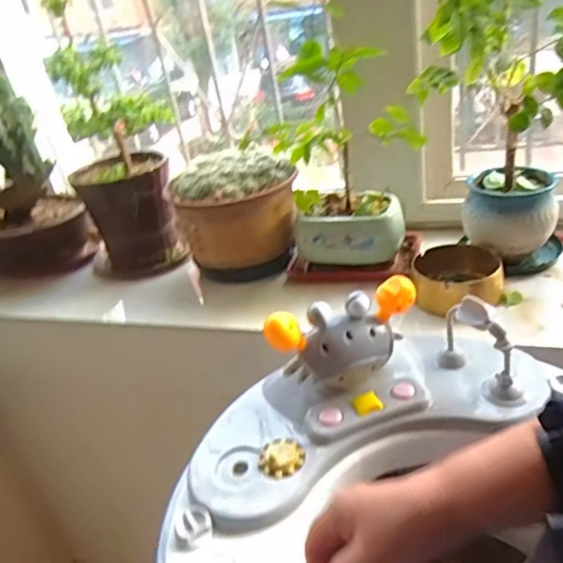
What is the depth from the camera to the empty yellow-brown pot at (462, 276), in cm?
87.0
